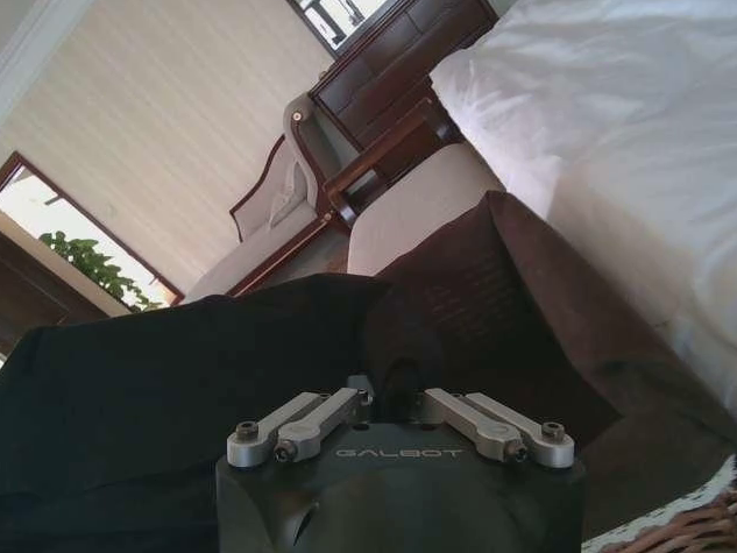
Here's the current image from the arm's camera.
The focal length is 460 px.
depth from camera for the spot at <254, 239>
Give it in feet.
That's 10.6 feet.
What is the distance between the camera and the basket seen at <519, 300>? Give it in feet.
It's about 1.5 feet away.
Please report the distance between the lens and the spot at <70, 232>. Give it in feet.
I'd say 14.3 feet.
